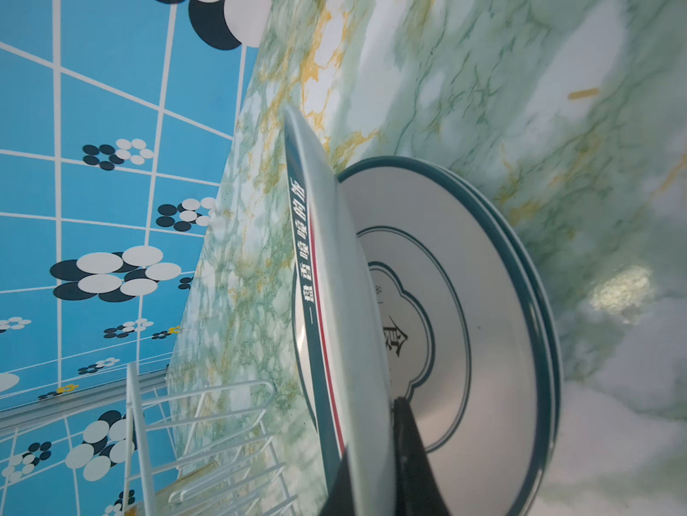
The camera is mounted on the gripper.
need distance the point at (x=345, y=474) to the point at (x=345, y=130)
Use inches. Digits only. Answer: 7.5
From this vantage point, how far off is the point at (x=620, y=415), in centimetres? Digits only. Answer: 9.2
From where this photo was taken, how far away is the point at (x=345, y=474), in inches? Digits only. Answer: 2.6
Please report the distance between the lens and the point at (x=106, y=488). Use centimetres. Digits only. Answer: 76.6
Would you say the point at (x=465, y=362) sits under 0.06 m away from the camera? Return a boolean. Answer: False
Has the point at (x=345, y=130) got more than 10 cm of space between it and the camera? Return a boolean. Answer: True
